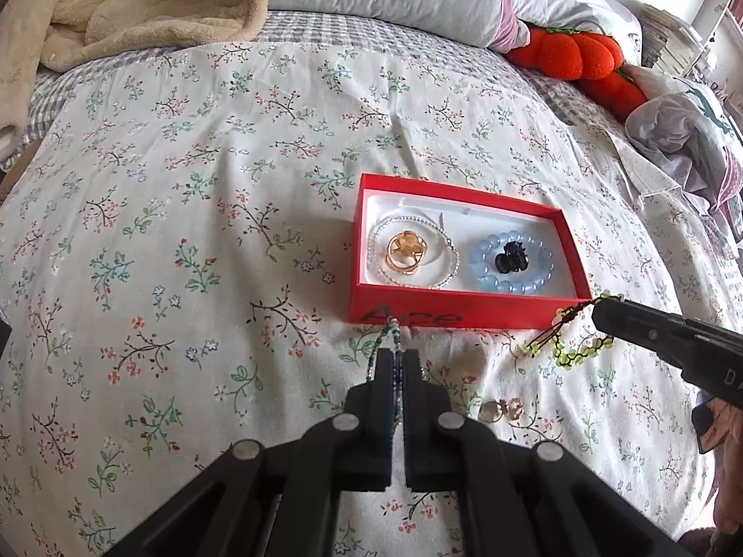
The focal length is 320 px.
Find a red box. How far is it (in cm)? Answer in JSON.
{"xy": [422, 307], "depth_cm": 20.3}
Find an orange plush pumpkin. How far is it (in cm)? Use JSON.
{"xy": [586, 58], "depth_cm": 55.4}
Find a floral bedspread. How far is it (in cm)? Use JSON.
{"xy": [174, 232], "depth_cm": 21.3}
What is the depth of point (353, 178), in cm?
28.5
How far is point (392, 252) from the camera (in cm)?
20.3
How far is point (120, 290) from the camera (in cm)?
17.5
